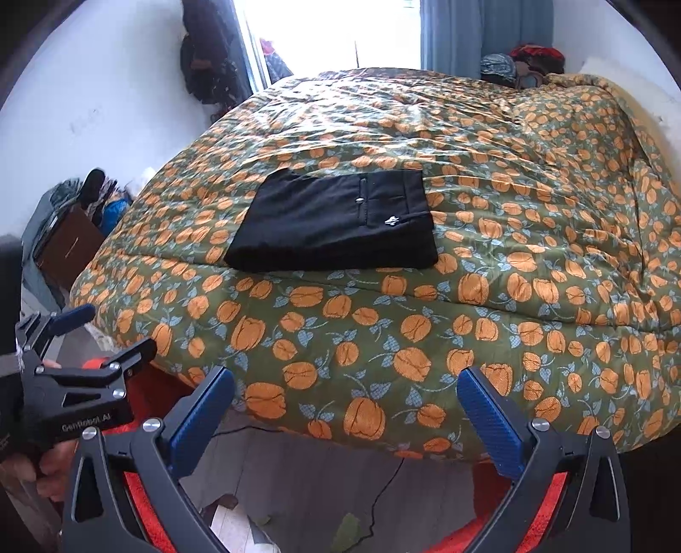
depth of the green quilt at [511, 238] (centimeters) = 37.0
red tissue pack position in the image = not in view
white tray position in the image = not visible
Euclidean distance pixel [348, 98] to pixel [338, 163] (centimeters) = 58.0
pixel [506, 235] z distance from camera (centimeters) = 37.7
